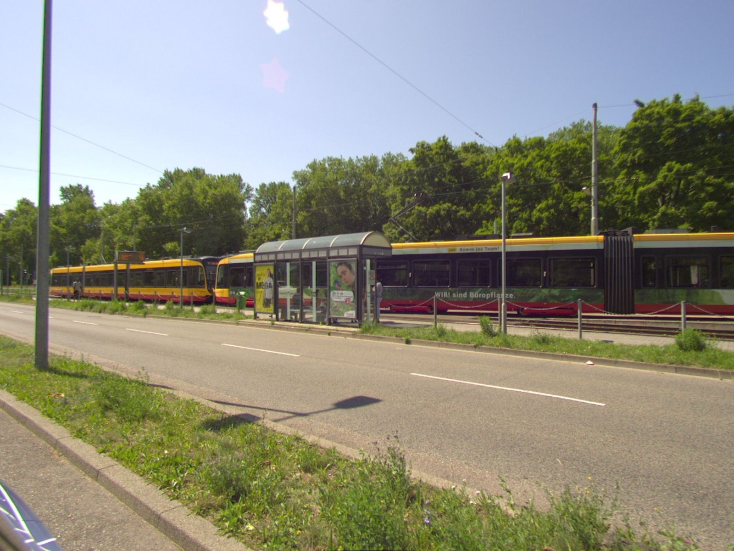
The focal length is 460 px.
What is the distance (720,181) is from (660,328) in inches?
956

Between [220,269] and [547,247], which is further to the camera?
[220,269]

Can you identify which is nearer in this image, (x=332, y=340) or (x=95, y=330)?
(x=332, y=340)

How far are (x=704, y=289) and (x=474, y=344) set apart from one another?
1173cm

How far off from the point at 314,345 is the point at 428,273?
1267 centimetres

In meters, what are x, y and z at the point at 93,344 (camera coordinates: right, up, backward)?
(-7.07, -1.72, -11.92)

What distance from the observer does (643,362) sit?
851cm

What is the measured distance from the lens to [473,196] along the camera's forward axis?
42.9 metres

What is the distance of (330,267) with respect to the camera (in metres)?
14.9

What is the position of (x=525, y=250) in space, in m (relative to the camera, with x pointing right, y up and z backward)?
(6.69, 1.00, -19.22)

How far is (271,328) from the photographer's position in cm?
1598

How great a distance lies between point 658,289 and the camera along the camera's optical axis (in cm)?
1731

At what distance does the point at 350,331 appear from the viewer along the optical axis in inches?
538

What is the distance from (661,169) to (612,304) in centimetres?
2220

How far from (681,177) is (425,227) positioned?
21.3 metres

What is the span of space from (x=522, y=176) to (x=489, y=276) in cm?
2139

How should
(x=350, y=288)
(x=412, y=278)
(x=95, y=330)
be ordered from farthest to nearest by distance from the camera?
(x=412, y=278) → (x=95, y=330) → (x=350, y=288)

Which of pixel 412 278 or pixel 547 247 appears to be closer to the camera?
pixel 547 247

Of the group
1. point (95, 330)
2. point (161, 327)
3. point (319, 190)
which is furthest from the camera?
point (319, 190)

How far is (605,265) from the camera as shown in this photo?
1796cm

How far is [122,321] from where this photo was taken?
2087cm

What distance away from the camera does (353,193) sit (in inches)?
3055

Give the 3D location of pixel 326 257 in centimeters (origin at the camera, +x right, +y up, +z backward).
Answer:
(-134, 58, -1516)
